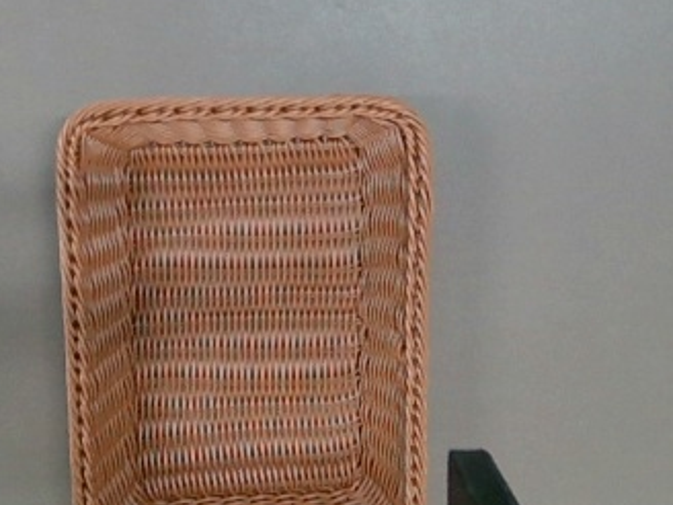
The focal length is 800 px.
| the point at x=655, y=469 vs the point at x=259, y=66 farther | The point at x=655, y=469. |
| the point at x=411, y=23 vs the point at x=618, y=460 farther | The point at x=618, y=460. |
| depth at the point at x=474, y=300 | 610 millimeters. |
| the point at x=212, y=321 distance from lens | 594 millimeters. |
